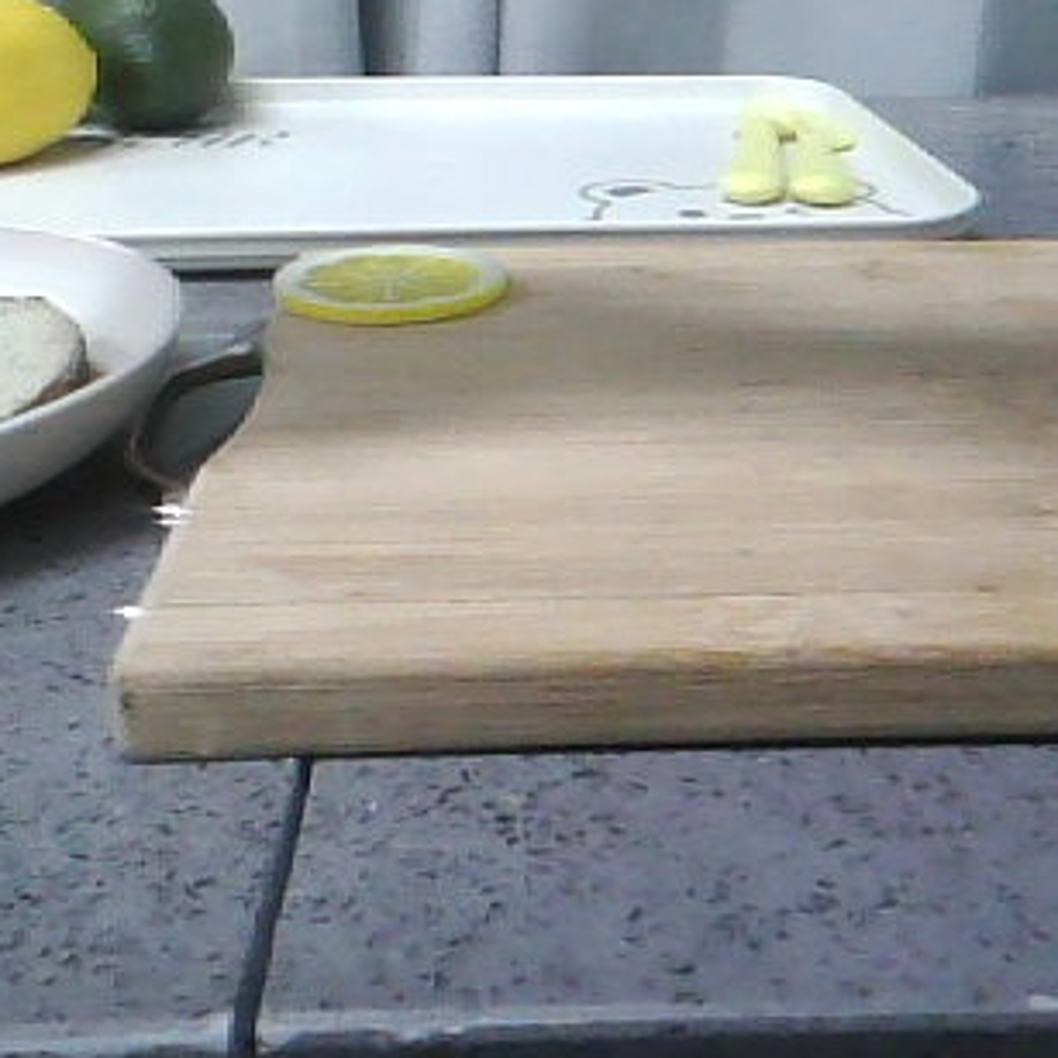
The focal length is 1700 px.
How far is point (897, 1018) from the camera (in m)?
0.208
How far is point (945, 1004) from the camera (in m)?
0.208
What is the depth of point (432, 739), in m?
0.257
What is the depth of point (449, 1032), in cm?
20.6
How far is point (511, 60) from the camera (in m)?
0.785
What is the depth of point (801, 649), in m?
0.256
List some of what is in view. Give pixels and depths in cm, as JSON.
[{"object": "green lime", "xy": [167, 53], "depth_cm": 65.2}]
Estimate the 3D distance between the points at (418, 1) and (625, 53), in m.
0.104
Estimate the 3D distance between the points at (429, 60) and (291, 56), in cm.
6.2
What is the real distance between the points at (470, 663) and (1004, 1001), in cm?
9.2
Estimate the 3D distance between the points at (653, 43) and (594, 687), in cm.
63.0
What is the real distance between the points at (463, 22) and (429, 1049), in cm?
64.4
